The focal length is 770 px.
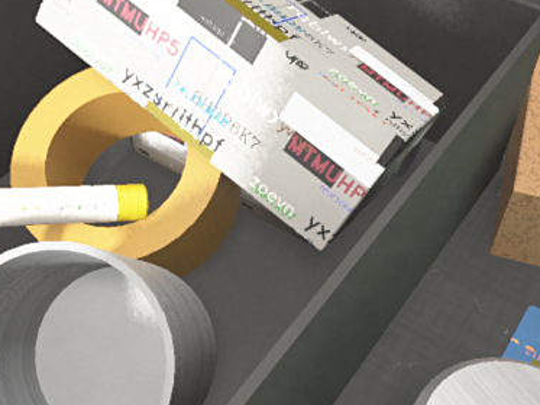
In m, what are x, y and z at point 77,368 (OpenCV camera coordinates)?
(-0.092, 0.079, 0.362)

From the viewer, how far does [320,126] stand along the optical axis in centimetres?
32.2

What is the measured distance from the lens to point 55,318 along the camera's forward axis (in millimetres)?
366

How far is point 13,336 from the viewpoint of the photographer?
13.35 inches

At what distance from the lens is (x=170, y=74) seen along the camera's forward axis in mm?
346

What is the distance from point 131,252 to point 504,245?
0.218 metres

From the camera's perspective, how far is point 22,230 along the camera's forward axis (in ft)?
1.503

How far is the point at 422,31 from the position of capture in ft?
1.540

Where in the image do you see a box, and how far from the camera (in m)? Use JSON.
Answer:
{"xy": [236, 60], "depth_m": 0.329}

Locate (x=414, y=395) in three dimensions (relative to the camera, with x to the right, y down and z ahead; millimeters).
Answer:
(75, 100, 392)

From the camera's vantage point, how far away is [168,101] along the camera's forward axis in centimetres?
35.1

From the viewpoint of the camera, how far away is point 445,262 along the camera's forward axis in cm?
45.3
